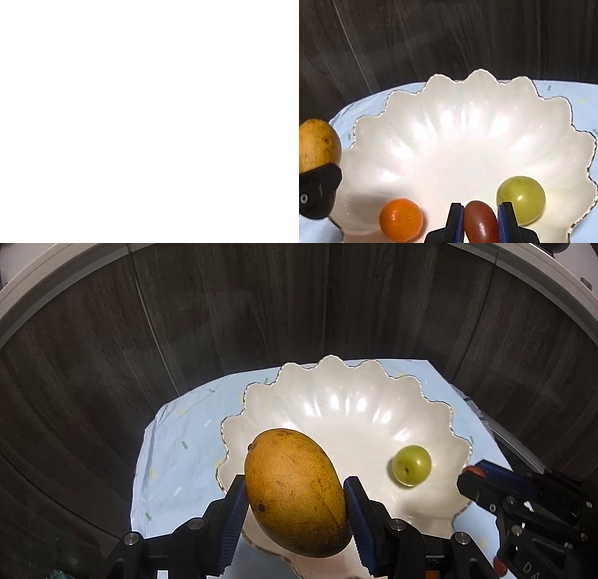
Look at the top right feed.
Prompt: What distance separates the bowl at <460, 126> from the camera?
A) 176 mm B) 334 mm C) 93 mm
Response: B

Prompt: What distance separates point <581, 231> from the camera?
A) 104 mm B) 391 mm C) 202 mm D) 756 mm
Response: C

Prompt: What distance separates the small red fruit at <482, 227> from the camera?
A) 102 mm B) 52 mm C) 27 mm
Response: A

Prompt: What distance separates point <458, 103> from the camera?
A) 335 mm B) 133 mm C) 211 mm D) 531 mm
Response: A

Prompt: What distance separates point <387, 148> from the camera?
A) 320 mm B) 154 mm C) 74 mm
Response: A

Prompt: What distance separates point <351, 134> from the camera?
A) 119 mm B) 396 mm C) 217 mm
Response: B

